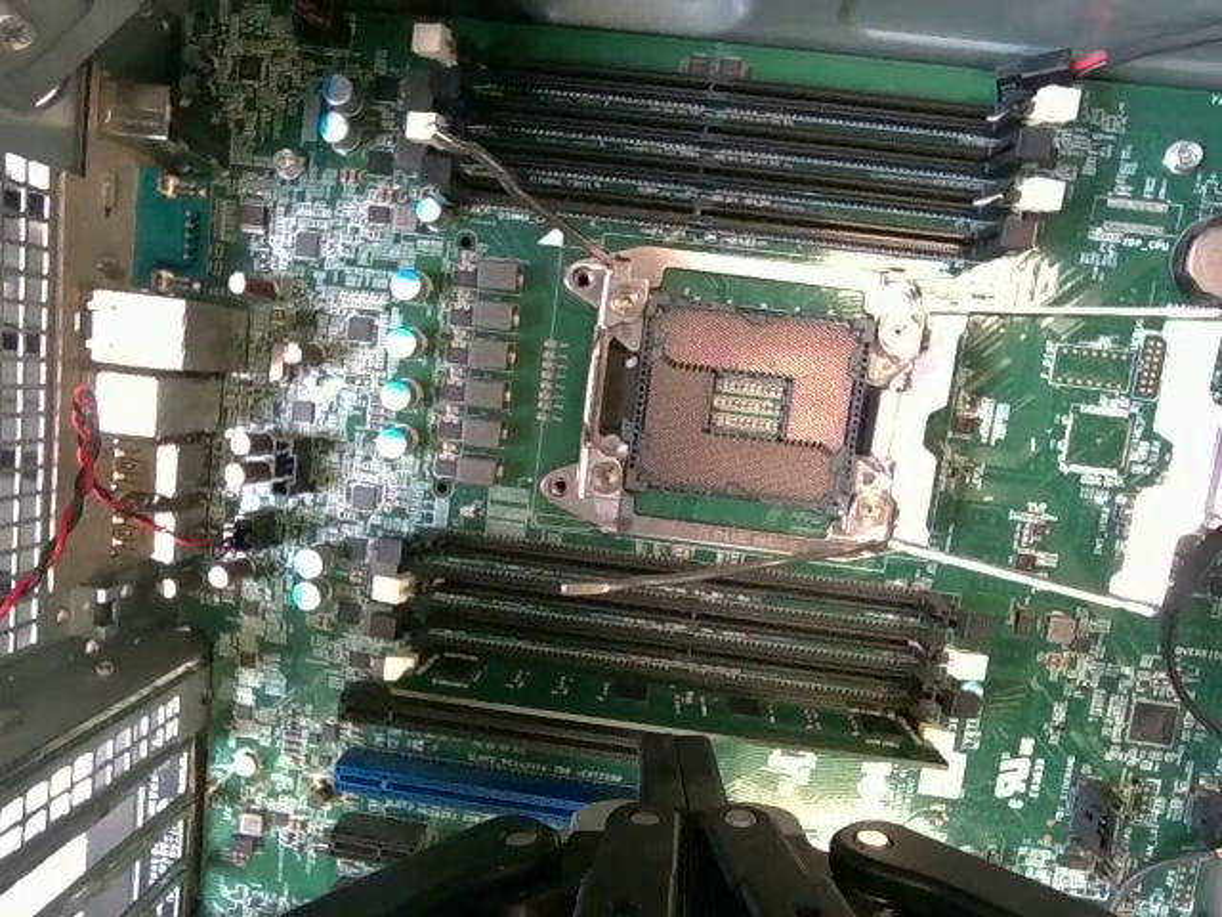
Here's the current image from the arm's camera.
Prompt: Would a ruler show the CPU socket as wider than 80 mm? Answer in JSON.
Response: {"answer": false}

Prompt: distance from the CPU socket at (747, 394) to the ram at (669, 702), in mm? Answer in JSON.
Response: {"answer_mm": 83}

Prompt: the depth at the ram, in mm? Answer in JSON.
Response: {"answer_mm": 194}

